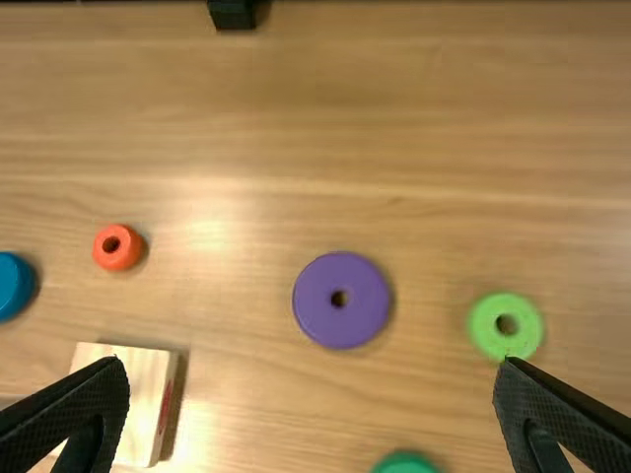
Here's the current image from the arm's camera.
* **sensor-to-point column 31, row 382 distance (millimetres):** 328
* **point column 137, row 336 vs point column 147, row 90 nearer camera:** point column 137, row 336
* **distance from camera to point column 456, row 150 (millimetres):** 353
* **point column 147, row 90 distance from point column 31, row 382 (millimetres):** 309
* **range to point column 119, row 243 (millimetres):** 353
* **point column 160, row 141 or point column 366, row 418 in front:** point column 366, row 418
